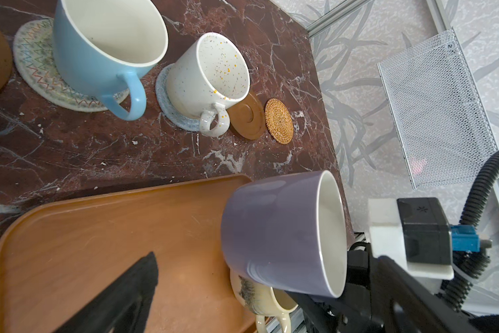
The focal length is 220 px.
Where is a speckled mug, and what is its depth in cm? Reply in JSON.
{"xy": [220, 61], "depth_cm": 34.3}
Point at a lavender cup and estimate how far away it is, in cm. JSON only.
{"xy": [284, 247], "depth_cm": 15.7}
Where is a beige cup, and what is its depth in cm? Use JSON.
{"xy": [269, 302], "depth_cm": 27.4}
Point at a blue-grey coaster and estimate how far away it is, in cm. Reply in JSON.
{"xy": [189, 124], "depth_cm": 34.6}
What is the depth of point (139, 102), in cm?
20.3
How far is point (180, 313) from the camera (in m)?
0.27
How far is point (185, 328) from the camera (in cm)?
27.3
